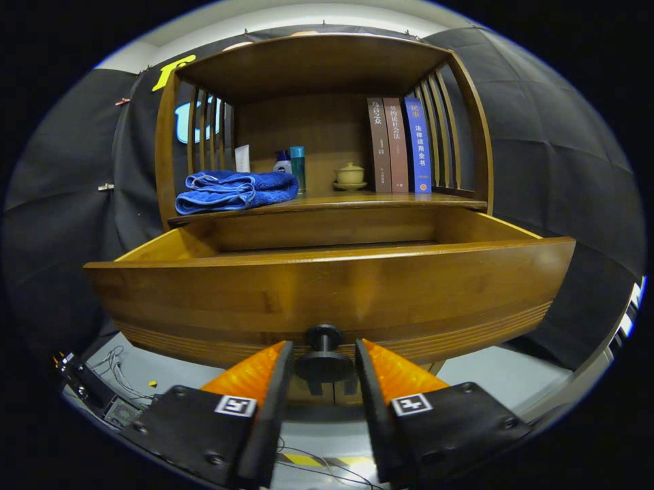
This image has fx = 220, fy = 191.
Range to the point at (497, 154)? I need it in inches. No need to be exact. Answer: About 26 in.
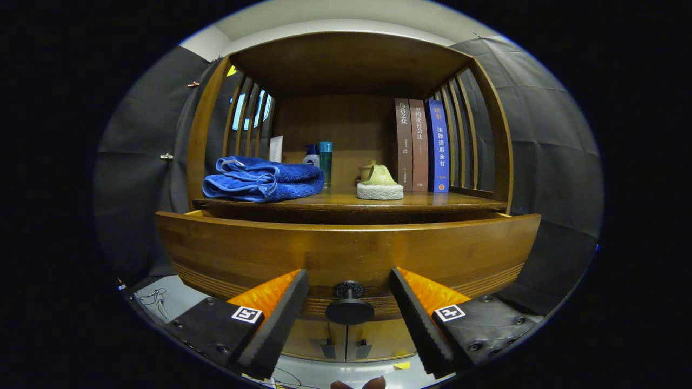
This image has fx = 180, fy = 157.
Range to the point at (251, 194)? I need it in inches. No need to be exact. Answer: About 9 in.
